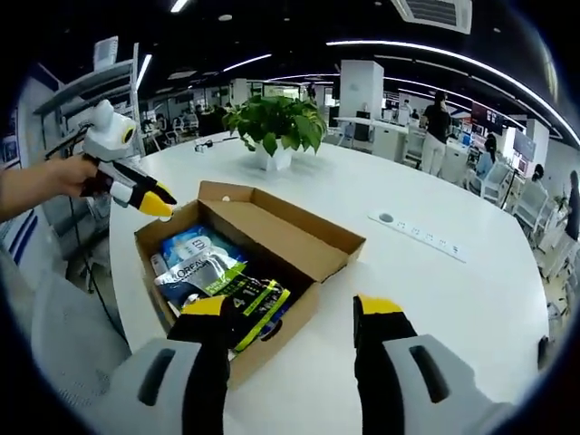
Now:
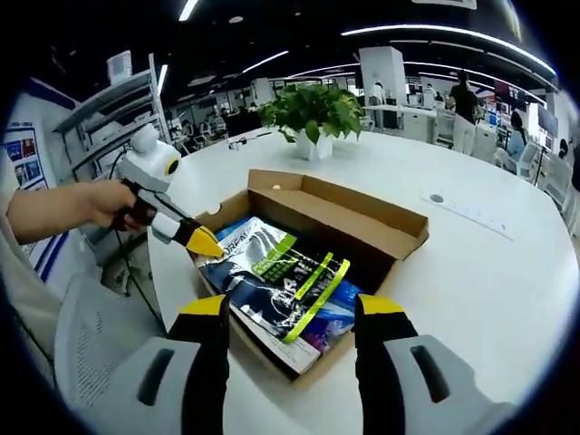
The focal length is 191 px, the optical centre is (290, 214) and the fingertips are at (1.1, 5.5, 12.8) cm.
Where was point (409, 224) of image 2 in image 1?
[345, 243]
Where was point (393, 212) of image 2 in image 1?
[333, 231]
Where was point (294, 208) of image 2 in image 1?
[234, 224]
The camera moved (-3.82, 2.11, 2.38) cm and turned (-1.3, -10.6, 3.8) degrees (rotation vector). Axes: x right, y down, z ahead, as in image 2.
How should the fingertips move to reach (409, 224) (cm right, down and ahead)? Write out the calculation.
In image 1: (345, 243)
Lens distortion: too large to triangulate
Depth by eye: about 28.5 cm
Right of the camera: about 20.4 cm
Down from the camera: about 1.7 cm
Offset = (right, down, depth) - fingertips = (20.4, 1.7, 28.5) - (1.1, 5.5, 12.8) = (19.3, -3.8, 15.7) cm
Would closing now pinch that exact spot? no
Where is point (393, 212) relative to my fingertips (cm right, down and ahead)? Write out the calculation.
In image 1: (333, 231)
Lens distortion: too large to triangulate
Depth by eye: about 30.6 cm
Right of the camera: about 18.3 cm
Down from the camera: about -0.3 cm
Offset = (right, down, depth) - fingertips = (18.3, -0.3, 30.6) - (1.1, 5.5, 12.8) = (17.2, -5.8, 17.8) cm
Would closing now pinch that exact spot? no
